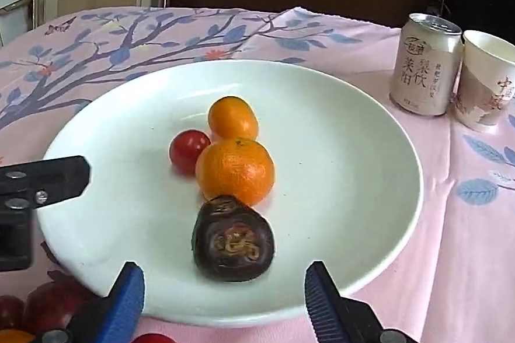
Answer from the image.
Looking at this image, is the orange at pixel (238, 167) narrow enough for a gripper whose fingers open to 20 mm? no
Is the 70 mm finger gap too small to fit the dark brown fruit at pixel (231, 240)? no
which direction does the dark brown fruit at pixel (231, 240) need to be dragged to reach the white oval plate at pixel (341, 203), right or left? right
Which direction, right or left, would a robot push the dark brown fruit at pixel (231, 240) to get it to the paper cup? right
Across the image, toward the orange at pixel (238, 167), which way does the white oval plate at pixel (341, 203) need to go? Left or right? left
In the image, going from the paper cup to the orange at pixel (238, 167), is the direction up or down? down
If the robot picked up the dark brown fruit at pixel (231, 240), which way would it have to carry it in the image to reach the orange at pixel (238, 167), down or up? up
